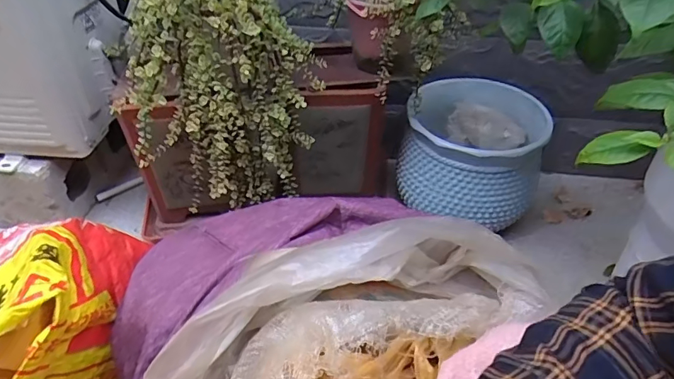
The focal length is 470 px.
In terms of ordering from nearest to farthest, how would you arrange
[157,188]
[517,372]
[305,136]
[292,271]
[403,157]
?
1. [517,372]
2. [292,271]
3. [305,136]
4. [157,188]
5. [403,157]

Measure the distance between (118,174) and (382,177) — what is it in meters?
0.715

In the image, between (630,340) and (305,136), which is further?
(305,136)

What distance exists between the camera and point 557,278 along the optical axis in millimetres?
1016

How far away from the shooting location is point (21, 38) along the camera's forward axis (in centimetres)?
81.0

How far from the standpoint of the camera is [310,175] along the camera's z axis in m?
1.067

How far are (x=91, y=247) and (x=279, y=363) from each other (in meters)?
0.453

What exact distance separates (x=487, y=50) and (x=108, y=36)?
0.873 meters

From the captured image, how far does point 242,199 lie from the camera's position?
1011 millimetres

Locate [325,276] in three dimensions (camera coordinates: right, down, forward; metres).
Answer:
(-0.011, 0.082, 0.450)

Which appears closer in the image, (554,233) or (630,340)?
(630,340)

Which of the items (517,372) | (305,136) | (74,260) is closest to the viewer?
(517,372)

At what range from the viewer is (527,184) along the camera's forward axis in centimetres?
102.5

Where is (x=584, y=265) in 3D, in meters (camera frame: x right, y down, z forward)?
(0.566, 0.175, 1.081)

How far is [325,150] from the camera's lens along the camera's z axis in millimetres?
1015

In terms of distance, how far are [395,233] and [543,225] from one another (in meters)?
0.821

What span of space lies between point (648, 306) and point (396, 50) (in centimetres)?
64.9

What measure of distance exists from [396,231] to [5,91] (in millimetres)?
814

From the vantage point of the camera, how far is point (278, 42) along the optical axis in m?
0.774

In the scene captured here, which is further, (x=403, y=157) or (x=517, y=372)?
(x=403, y=157)

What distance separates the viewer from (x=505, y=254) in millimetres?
567

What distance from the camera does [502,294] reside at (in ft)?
1.769

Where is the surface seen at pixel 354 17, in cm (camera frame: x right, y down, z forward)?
(3.2, -30.3, 83.8)
